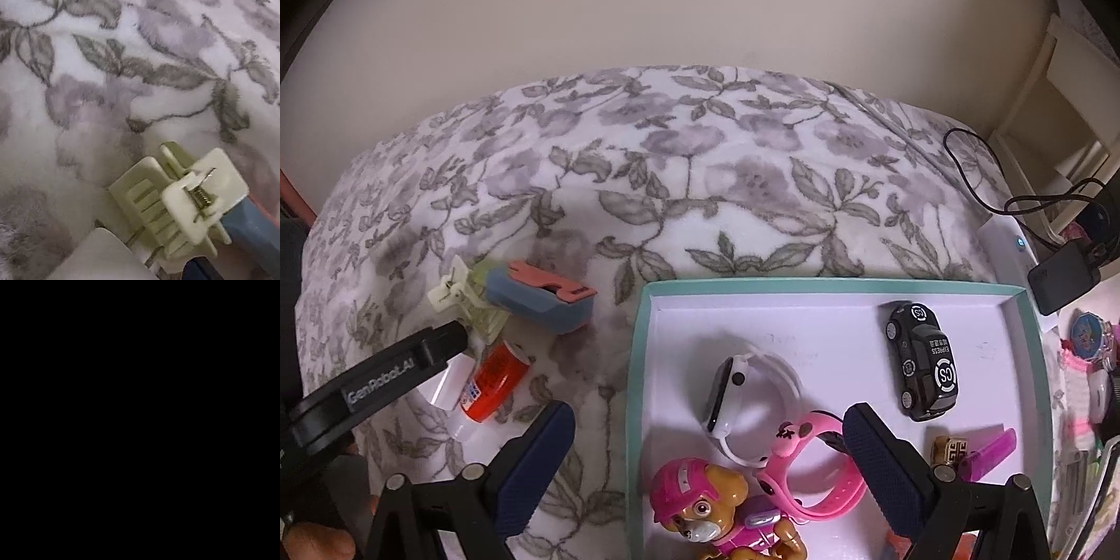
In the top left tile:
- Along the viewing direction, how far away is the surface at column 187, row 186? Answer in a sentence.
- The surface at column 187, row 186 is at a depth of 0.11 m.
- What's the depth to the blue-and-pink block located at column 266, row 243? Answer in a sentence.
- The depth of the blue-and-pink block located at column 266, row 243 is 0.13 m.
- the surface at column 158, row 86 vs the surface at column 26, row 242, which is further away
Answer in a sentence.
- Between the surface at column 26, row 242 and the surface at column 158, row 86, the one that lies farther from the camera is the surface at column 158, row 86.
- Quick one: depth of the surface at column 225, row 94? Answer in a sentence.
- The camera sees the surface at column 225, row 94 at a depth of 0.20 m.
